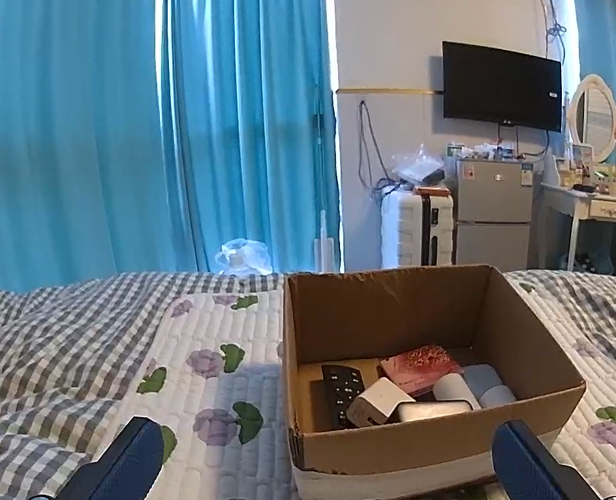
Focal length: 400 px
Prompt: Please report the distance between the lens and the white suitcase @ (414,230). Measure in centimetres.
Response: 173.8 cm

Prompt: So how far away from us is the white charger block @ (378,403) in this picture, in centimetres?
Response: 30.3 cm

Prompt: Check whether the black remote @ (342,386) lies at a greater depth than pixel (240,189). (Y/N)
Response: N

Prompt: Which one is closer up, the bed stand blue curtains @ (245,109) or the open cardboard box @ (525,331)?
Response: The open cardboard box

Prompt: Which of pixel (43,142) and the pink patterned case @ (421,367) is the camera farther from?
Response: Pixel (43,142)

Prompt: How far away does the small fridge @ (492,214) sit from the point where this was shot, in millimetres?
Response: 1728 mm

